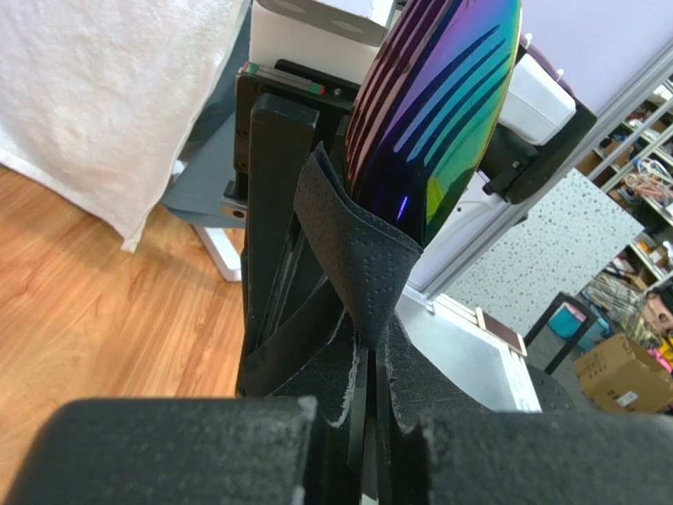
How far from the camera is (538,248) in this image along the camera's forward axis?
245.8 cm

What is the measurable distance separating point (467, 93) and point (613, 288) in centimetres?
439.0

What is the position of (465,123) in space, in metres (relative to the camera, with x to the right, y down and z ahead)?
(0.029, -0.028, 0.099)

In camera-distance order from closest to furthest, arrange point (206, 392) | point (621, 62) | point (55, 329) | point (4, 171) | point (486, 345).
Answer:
1. point (55, 329)
2. point (206, 392)
3. point (4, 171)
4. point (621, 62)
5. point (486, 345)

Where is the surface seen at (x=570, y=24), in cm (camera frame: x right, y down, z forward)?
(37.3, -36.3, 69.4)

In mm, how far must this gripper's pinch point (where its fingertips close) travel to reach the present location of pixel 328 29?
103

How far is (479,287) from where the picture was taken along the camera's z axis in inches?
102.87

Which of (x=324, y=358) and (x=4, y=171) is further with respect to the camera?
(x=4, y=171)

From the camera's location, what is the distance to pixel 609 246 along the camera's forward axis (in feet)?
7.95

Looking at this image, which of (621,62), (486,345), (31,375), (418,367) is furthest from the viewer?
(486,345)

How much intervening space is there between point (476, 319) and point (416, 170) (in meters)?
0.99

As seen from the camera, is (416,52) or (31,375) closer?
(416,52)

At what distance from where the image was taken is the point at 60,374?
450 millimetres

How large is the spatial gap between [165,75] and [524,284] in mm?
2483

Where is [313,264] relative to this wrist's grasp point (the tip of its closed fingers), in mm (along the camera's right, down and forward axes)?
(-21, -15, 35)

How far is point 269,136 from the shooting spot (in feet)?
0.54

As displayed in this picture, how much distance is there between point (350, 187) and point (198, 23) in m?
0.41

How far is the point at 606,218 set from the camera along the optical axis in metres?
2.35

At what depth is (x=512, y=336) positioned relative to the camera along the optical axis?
1.07m

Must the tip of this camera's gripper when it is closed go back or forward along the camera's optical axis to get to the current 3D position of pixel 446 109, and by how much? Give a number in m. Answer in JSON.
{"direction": "back", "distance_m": 0.051}

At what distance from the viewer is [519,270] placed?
2537mm

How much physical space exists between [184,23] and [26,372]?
35.6 centimetres

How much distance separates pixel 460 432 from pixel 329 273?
8.4 cm

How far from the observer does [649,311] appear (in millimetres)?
3667

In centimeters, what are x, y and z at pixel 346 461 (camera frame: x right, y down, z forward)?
(0.1, 2.2, 4.7)

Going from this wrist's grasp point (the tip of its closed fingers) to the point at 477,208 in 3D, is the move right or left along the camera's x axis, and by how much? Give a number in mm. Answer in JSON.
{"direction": "right", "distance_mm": 144}

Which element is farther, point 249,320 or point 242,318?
point 242,318
